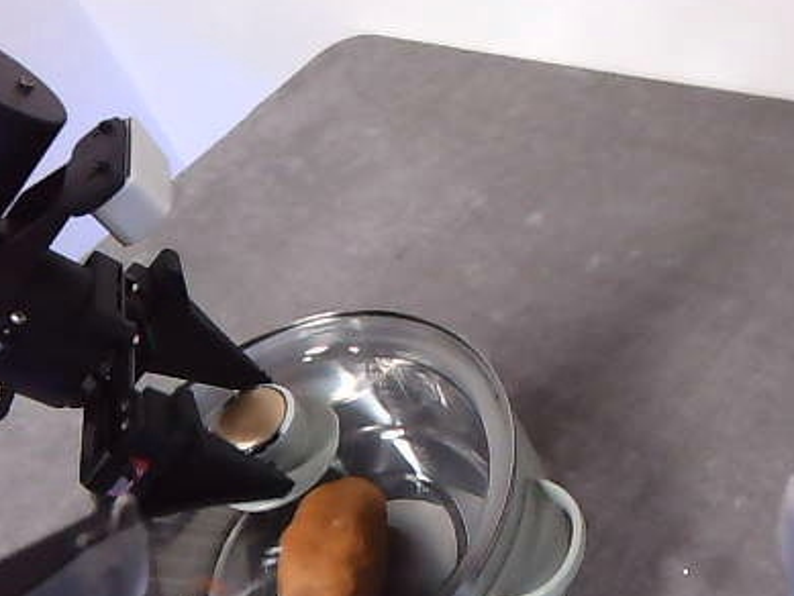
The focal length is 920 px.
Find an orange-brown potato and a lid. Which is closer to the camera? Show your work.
Orange-brown potato: pixel (335, 537), depth ≈ 49.2 cm
Lid: pixel (417, 401), depth ≈ 54.6 cm
Compare the depths: 49.2 < 54.6
Closer: orange-brown potato
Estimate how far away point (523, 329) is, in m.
0.700
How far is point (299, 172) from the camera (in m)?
0.936
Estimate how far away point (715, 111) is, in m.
0.800
